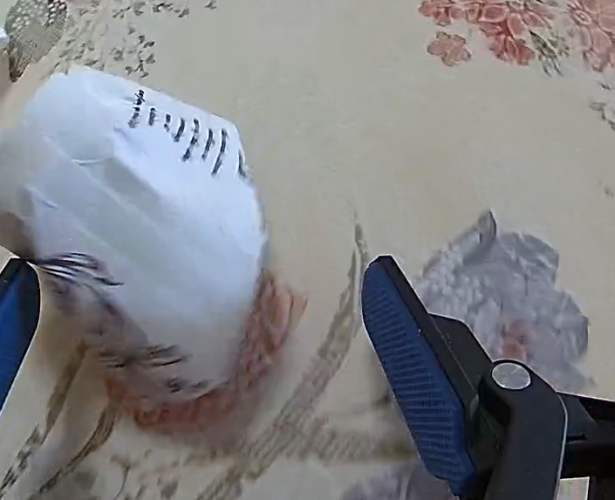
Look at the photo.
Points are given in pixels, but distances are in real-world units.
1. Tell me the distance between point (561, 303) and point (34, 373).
Around 14.4 centimeters
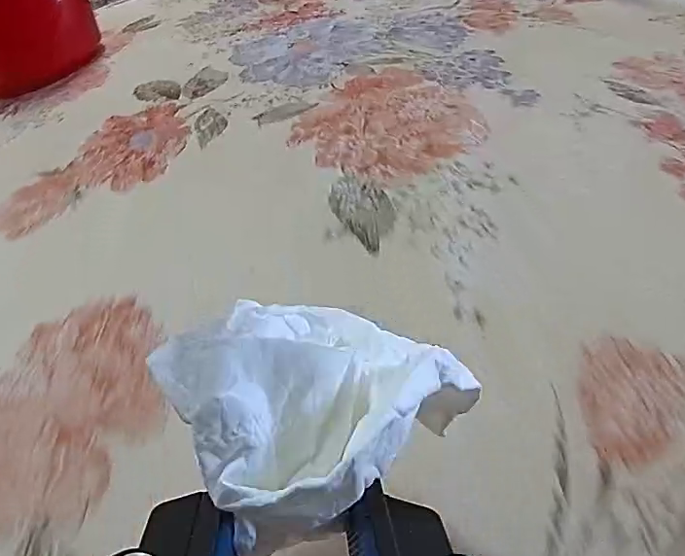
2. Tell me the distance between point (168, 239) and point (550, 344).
Around 17.7 centimeters
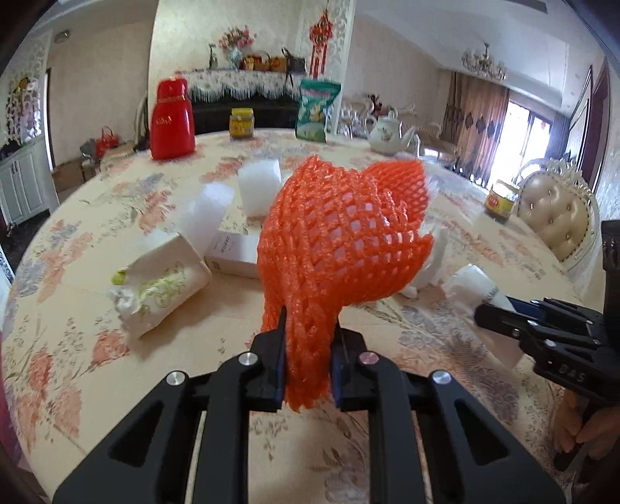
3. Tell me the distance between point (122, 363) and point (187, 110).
Around 61.4 centimeters
